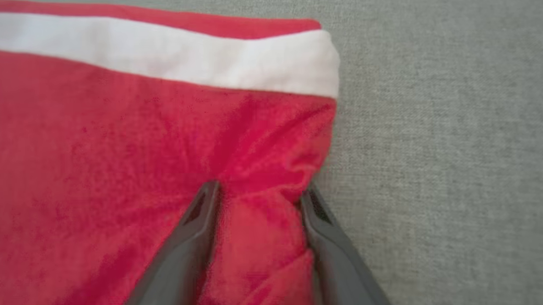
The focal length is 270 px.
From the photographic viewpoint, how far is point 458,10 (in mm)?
138

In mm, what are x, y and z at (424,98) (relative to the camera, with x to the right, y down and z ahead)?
(63, -22, 114)

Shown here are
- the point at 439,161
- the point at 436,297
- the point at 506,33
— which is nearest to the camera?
the point at 436,297

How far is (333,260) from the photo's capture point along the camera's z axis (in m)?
0.074

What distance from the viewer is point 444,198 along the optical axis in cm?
9.3

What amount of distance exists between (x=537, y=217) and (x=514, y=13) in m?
0.103

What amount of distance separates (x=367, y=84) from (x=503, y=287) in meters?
0.090

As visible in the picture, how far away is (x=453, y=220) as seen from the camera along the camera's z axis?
0.291 feet

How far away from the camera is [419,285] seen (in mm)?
81

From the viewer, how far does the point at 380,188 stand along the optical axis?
9.9 centimetres

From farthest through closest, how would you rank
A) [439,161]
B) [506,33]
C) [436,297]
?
[506,33] → [439,161] → [436,297]

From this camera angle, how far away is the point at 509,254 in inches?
3.18

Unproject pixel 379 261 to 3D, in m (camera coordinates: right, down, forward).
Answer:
(0.036, 0.036, 0.087)

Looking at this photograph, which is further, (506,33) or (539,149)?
(506,33)

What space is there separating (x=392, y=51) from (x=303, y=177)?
78 millimetres

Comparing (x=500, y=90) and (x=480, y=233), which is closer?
(x=480, y=233)

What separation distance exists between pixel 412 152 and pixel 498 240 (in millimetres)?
40

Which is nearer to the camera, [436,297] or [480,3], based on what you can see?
[436,297]

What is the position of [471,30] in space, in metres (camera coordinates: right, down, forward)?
(0.093, -0.057, 0.130)

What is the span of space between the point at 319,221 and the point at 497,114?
0.082m

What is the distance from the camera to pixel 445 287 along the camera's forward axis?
3.13 inches

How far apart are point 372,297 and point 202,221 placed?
0.179 ft

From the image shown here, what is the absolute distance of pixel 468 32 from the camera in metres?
0.129
